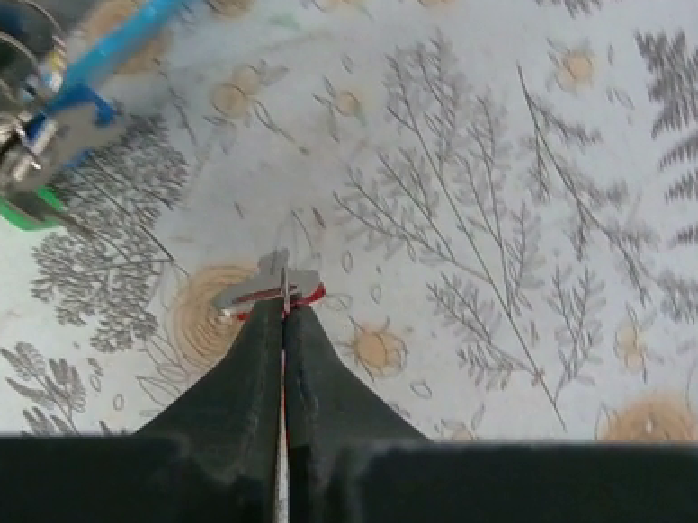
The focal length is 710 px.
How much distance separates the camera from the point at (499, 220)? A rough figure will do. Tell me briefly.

The depth is 27 centimeters.

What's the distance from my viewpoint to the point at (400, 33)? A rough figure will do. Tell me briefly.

Approximately 26 centimeters.

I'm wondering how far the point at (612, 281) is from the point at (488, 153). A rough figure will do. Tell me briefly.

The distance is about 7 centimeters.

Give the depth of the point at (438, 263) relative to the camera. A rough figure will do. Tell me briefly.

That's 26 centimeters.

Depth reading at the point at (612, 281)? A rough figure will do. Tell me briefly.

The point at (612, 281) sits about 28 centimeters away.

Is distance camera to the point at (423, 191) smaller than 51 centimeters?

yes

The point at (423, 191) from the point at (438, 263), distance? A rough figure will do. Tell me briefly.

I get 3 centimeters.

